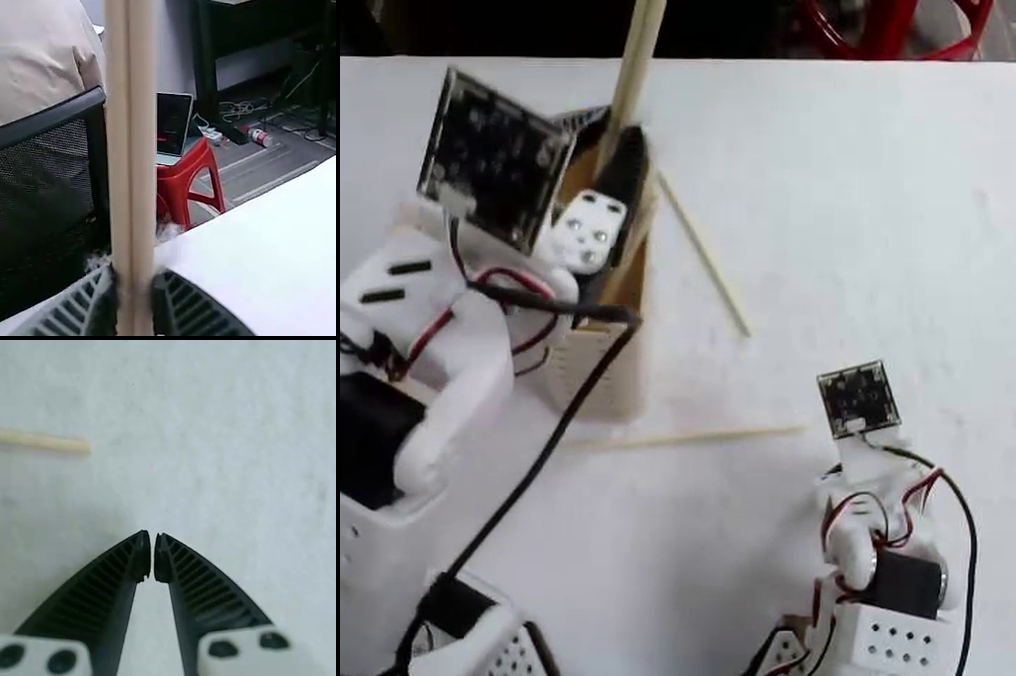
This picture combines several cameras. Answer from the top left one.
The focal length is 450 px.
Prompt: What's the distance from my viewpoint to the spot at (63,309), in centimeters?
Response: 10.6 cm

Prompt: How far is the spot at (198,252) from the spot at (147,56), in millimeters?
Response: 427 mm

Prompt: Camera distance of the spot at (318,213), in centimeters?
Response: 55.0 cm

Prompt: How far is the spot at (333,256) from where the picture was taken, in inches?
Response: 19.5 in

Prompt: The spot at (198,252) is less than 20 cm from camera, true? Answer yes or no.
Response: no

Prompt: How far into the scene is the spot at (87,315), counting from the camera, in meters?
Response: 0.106 m

